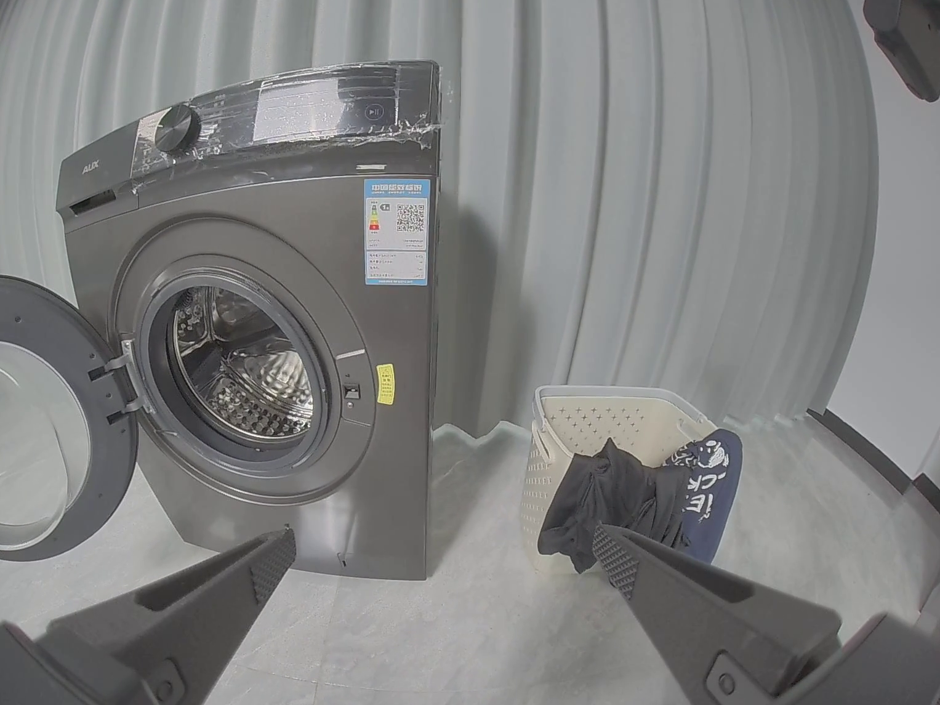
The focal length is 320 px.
farther item, the white label near [395, 206] vs the washing machine - the washing machine
the white label near [395, 206] length estimate - 0.11 metres
